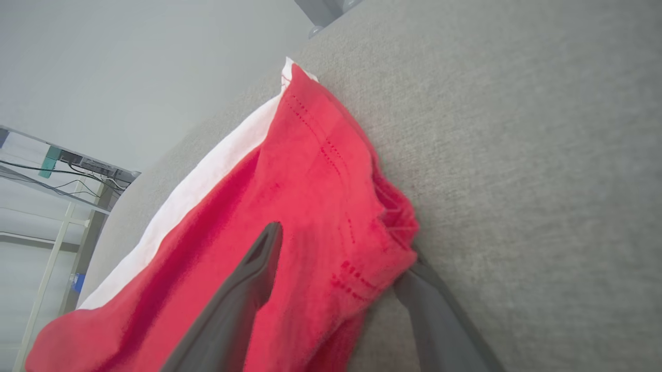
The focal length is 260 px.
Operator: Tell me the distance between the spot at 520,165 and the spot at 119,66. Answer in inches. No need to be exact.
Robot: around 28in
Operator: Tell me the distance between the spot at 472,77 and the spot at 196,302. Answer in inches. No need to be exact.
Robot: around 7in
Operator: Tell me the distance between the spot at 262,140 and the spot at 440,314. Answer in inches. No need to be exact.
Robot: around 4in
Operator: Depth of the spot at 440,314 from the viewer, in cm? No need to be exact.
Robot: around 6cm
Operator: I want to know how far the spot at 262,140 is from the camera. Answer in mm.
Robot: around 139mm
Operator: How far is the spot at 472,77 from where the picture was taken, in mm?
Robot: around 103mm
